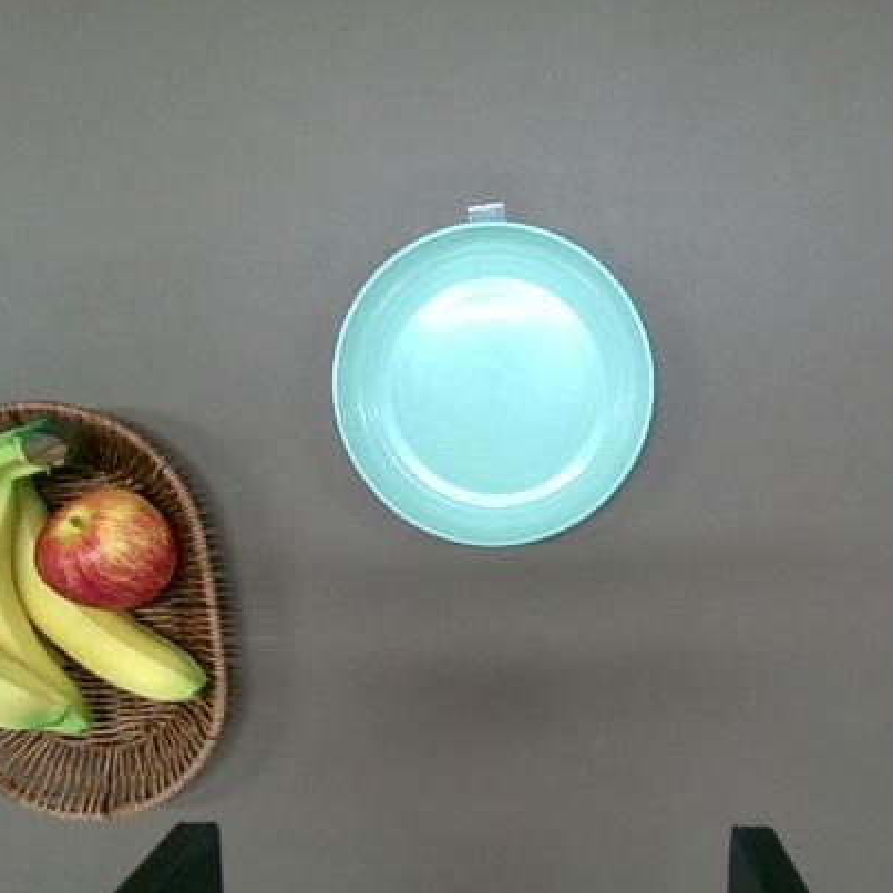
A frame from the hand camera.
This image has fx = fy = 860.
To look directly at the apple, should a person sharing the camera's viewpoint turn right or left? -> left
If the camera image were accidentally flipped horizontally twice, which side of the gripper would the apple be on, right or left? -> left
